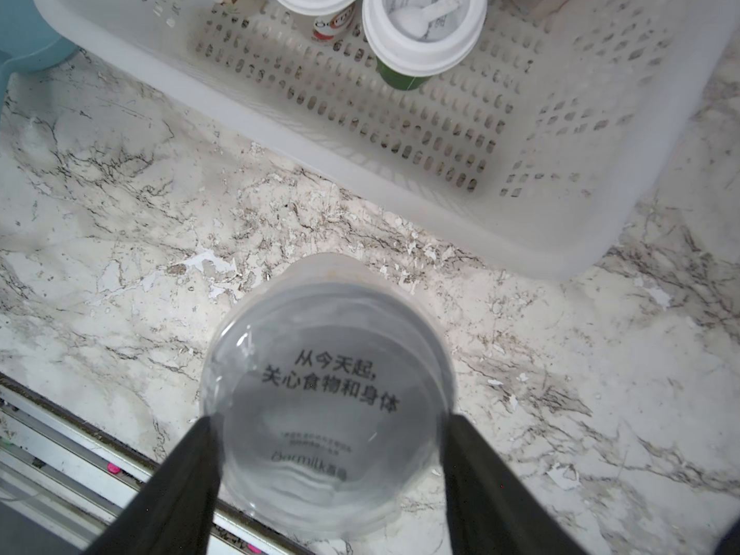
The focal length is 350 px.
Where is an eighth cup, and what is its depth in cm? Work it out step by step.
Position in the image: (325, 364)
Edge pixels: (217, 327), (425, 472)
Span in pixels = sqrt((425 - 217)^2 + (472 - 327)^2) = 254 px
Actual span ≈ 6.2 cm
Depth = focal length * actual span / span in pixels = 350 * 6.2 / 254 = 8.5 cm
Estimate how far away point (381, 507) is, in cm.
8.6
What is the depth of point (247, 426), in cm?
8.5
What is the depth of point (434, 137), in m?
0.28
